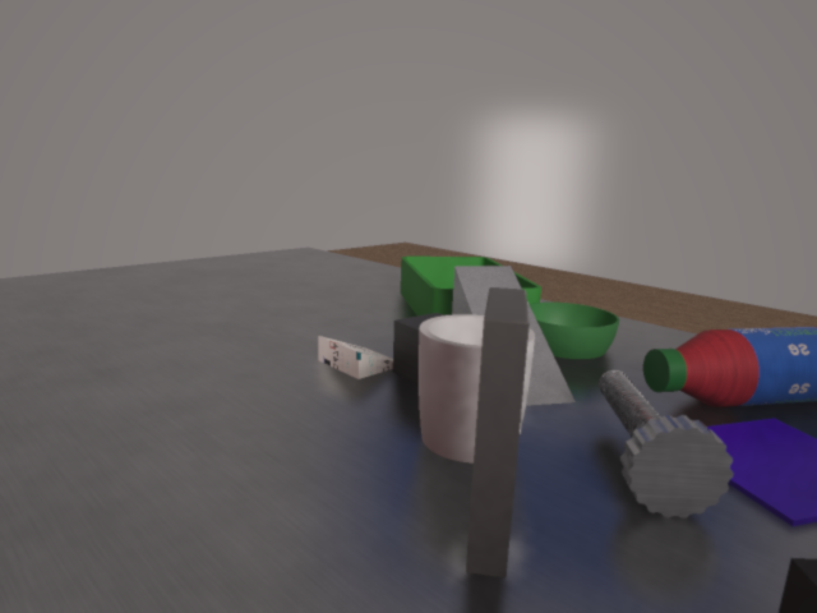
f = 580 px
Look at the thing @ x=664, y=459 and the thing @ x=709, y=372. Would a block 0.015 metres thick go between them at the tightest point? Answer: Yes
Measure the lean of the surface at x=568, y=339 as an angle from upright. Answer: 10°
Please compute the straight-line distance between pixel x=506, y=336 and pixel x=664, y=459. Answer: 0.121 metres
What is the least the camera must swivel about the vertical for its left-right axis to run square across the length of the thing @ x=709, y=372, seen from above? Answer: 78°
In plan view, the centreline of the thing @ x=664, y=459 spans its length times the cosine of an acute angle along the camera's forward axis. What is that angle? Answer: 3°
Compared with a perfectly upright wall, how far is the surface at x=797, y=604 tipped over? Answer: 0°
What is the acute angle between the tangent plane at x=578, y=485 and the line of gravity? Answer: 90°
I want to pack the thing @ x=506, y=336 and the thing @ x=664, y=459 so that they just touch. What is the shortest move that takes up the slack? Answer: 0.055 metres
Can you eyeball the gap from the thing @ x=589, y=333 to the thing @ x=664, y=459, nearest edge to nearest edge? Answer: 0.107 metres
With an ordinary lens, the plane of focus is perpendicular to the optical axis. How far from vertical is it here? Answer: 15°
